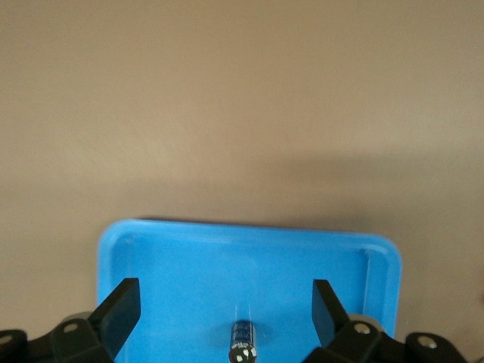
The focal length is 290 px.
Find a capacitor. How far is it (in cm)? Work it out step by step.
Pixel: (243, 352)
Opposite edges: (231, 341), (255, 341)
Apparent size = 255 - 231 = 24 px
True size ≈ 2.7 cm
Distance = focal length * true size / apparent size = 290 * 2.7 / 24 = 32.6 cm
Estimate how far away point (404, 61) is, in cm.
33.4
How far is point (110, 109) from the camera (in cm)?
33.7
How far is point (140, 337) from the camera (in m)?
0.36
